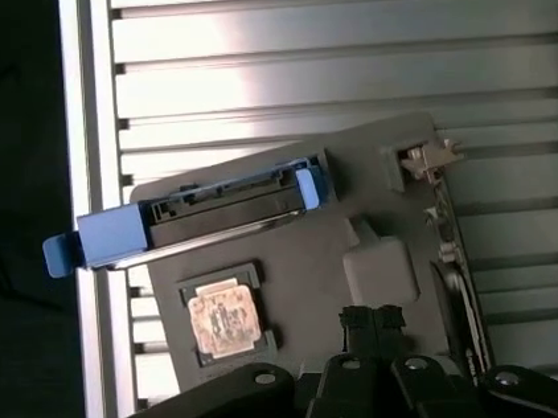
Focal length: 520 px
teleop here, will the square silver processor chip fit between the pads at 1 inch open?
no
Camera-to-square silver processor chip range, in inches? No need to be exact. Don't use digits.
fourteen inches
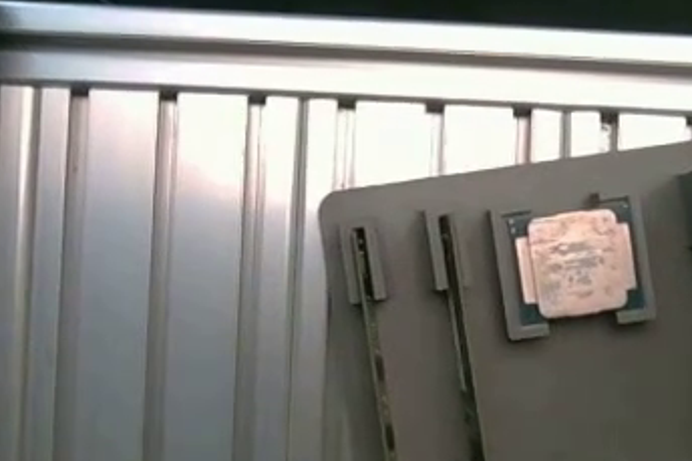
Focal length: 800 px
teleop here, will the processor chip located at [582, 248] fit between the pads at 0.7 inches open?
no
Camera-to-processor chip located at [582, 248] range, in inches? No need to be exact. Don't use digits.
thirteen inches
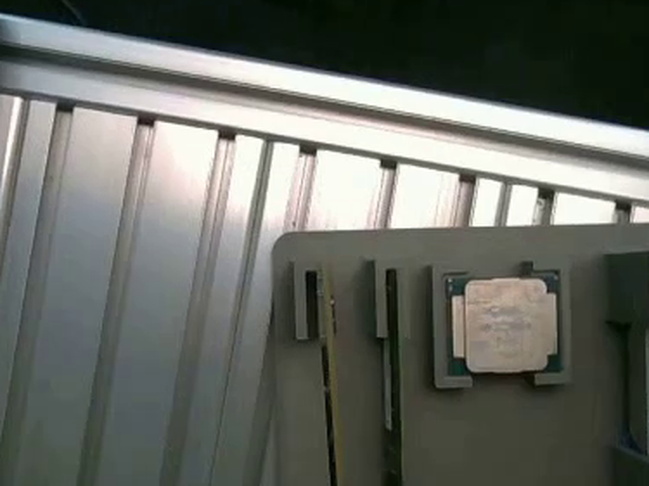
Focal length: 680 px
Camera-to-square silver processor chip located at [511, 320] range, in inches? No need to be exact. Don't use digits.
twelve inches
